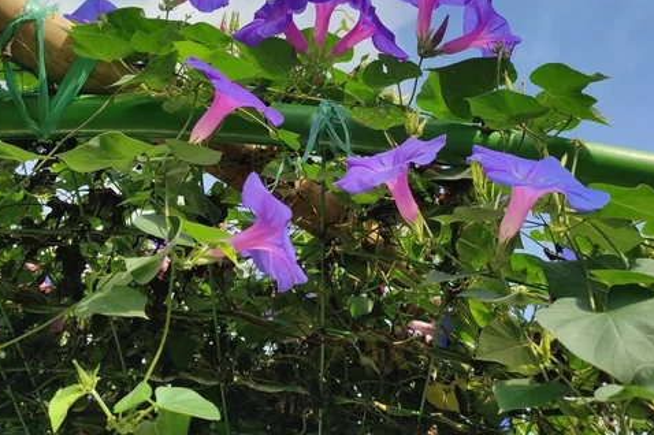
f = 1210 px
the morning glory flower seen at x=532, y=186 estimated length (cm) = 8.8
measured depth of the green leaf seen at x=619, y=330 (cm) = 69.1
